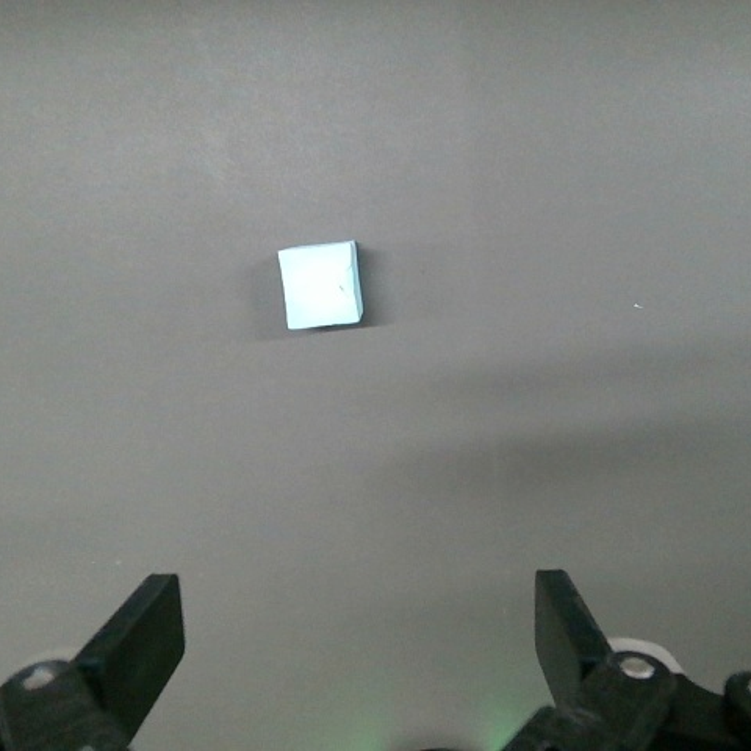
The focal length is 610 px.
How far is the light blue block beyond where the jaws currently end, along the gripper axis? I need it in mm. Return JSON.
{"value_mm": 328}
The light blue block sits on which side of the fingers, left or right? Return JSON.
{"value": "left"}
